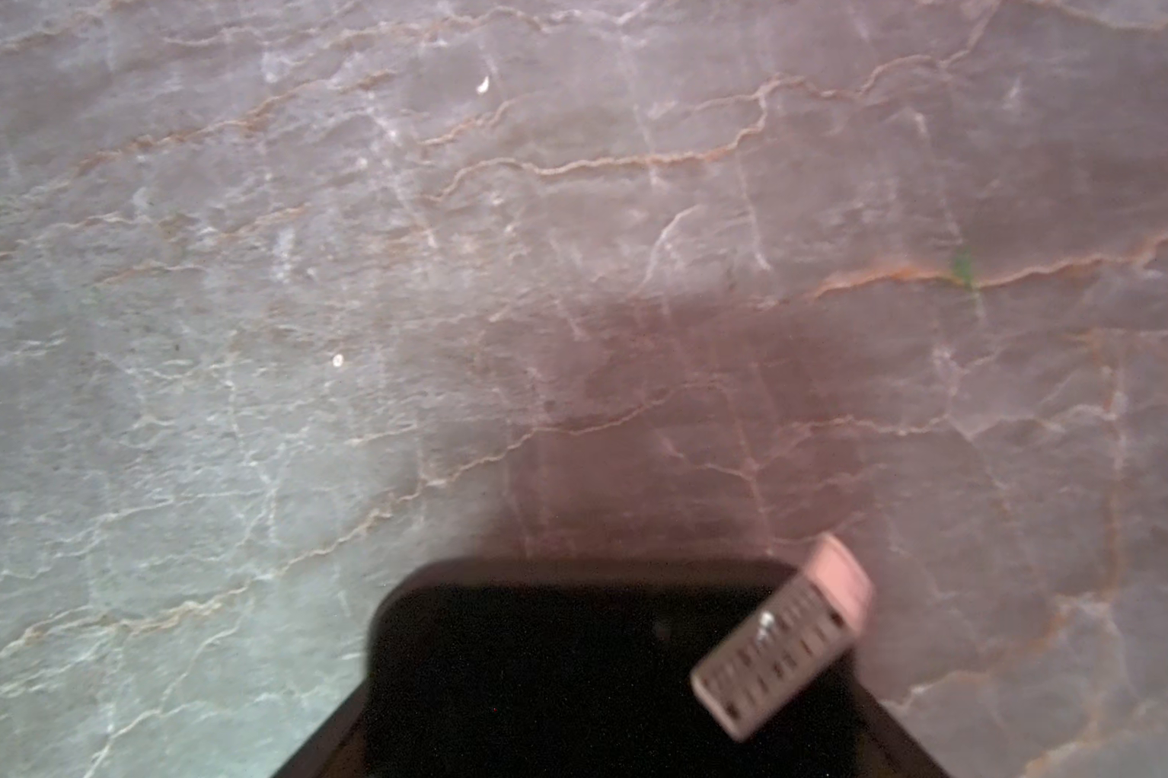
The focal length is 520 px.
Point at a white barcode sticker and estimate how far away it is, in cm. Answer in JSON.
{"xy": [805, 626], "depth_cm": 7.8}
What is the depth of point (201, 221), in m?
0.108
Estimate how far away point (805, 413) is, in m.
0.103
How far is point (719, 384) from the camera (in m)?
0.104
